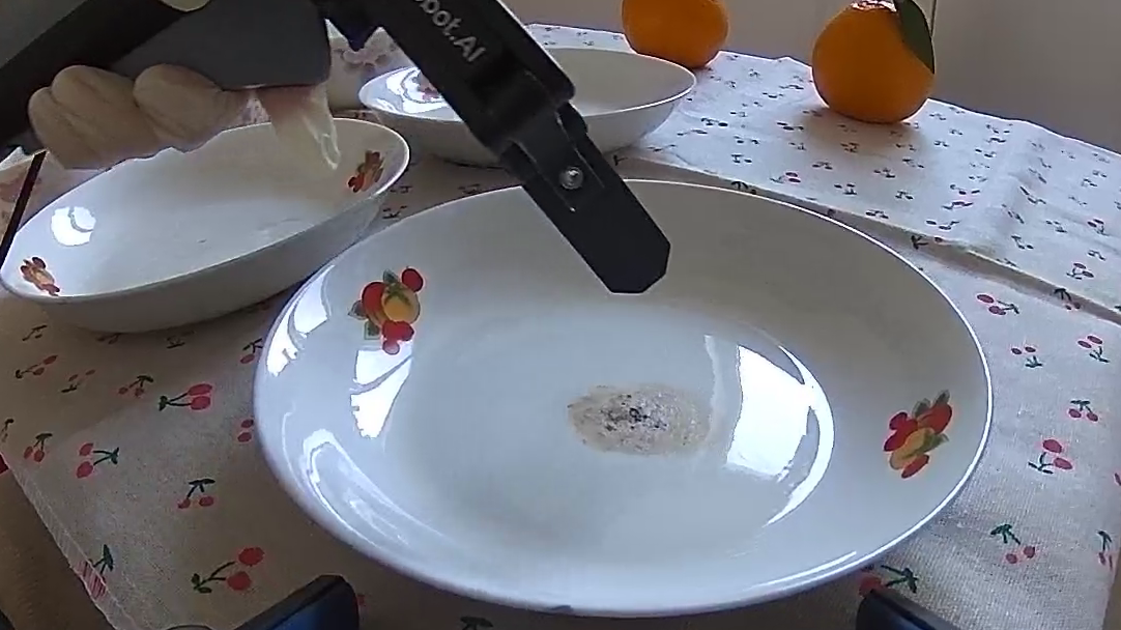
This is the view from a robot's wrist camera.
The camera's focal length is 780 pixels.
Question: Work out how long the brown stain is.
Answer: ~1.4 inches

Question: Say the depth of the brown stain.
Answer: ~8.2 inches

